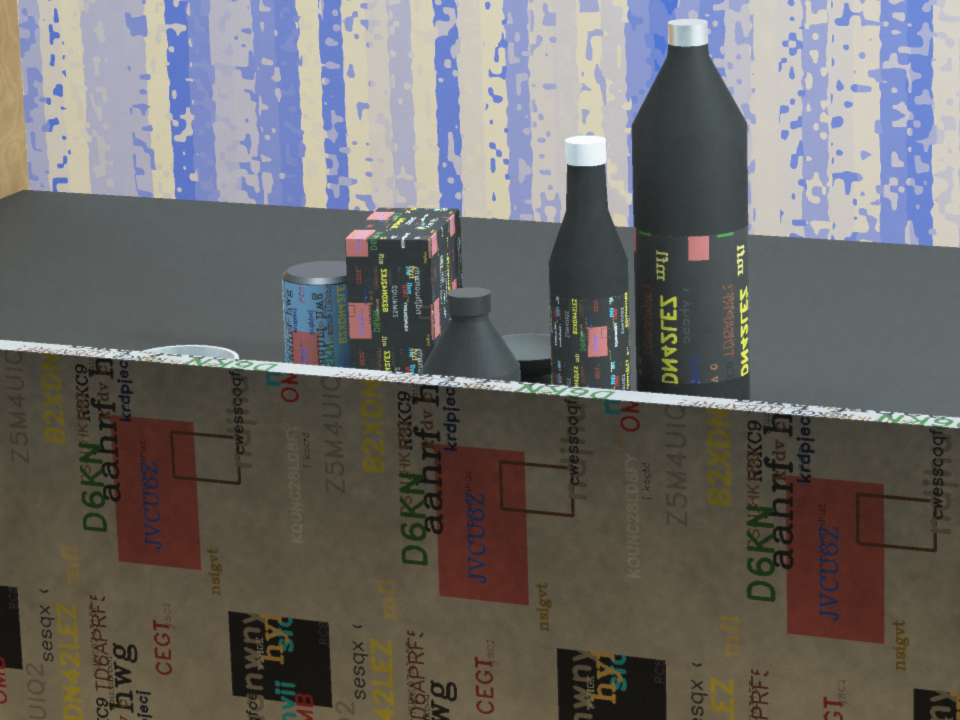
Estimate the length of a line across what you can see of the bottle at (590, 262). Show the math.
Physical size ≈ 5.9 cm
Edge pixels: (549, 264), (627, 262)
Size in the image = sqrt((627 - 549)^2 + (264 - 262)^2) = 78 px
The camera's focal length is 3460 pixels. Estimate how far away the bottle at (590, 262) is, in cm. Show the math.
Depth = focal length * physical size / size in the image = 3460 * 5.9 / 78 = 261.7 cm
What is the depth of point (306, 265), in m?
2.702
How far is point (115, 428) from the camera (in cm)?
212.0
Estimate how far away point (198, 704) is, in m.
2.147
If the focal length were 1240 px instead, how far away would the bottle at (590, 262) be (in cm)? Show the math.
Depth = focal length * physical size / size in the image = 1240 * 5.9 / 78 = 93.8 cm
